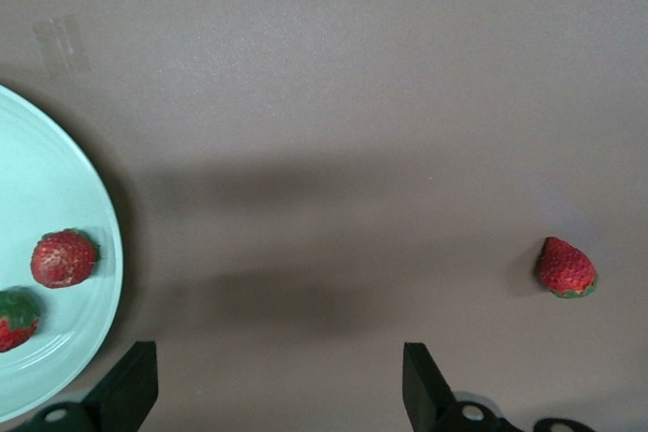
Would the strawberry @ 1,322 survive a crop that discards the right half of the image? yes
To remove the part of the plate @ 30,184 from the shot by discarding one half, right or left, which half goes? left
